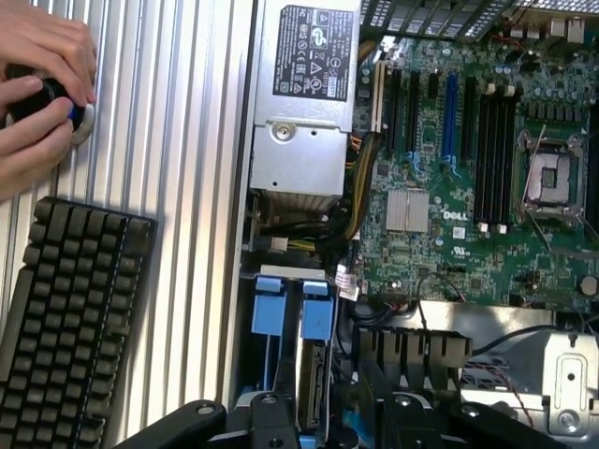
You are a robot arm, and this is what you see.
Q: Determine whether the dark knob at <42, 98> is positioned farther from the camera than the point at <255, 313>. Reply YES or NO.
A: YES
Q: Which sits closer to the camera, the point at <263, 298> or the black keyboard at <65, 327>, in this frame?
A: point at <263, 298>
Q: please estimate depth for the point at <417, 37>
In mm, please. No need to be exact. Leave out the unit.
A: 397
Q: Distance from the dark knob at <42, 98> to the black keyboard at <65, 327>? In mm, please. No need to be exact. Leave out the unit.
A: 231
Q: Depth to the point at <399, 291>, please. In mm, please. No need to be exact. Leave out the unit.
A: 385
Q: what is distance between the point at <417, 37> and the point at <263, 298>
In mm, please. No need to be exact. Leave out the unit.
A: 332
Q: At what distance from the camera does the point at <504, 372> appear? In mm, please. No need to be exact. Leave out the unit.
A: 343
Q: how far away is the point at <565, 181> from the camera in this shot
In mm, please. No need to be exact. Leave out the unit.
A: 392
